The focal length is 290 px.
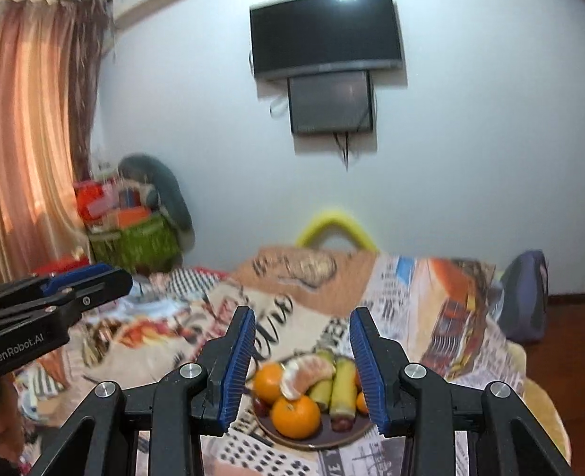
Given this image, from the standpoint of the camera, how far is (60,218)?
1.366 meters

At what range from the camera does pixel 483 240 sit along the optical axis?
1296mm

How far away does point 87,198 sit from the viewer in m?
1.476

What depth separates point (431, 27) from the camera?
1024mm

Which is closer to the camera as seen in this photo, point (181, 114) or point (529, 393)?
point (529, 393)

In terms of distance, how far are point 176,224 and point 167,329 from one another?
1279mm

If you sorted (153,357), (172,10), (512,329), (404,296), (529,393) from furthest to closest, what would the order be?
(172,10) → (512,329) → (404,296) → (153,357) → (529,393)

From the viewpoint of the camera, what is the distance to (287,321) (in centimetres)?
59.2

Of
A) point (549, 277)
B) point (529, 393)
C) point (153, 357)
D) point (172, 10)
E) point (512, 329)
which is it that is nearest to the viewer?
point (529, 393)

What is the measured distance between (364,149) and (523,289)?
105.9cm

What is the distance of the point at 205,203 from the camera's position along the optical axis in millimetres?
1706

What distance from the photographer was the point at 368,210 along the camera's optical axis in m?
1.441

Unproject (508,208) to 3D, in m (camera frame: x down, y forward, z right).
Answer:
(-0.159, 1.195, 1.105)

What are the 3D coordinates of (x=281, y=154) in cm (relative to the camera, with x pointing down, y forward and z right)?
(-43.5, 147.7, -5.9)

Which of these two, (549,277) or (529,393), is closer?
(529,393)

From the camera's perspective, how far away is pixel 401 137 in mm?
1271

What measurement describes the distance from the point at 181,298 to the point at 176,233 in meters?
0.977

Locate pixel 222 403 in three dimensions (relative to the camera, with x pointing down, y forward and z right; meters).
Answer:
(0.046, 0.070, -0.020)

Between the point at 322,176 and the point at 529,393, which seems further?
the point at 322,176

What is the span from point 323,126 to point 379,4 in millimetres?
699

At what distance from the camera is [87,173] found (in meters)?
1.692

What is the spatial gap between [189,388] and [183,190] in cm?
180.7

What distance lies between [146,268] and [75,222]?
57.7 centimetres
